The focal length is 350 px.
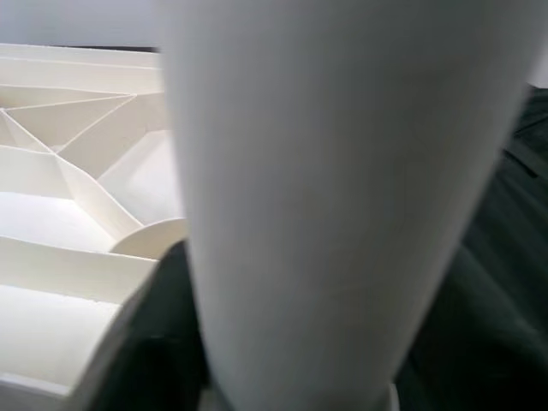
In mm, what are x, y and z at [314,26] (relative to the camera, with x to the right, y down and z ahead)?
(5, -22, 43)

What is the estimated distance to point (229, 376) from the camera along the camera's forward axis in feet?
0.201

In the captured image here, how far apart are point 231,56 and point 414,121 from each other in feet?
0.088

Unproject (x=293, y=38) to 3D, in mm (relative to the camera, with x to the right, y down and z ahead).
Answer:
(2, -21, 44)

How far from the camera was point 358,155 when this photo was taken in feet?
0.161

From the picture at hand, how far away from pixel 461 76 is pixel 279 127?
0.083 ft

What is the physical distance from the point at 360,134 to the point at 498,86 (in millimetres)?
22

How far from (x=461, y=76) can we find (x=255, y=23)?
2.8 cm

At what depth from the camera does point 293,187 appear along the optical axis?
2.05 inches

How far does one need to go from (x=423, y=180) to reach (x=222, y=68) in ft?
0.111

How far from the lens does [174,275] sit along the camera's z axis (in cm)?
6.4

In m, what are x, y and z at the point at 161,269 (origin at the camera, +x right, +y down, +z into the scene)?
(-0.021, 0.013, 0.066)

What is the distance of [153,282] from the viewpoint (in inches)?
2.47

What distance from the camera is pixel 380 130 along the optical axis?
4.8 cm

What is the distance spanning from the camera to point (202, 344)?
0.061 metres

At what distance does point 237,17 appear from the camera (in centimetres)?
4.5

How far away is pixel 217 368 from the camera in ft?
0.204
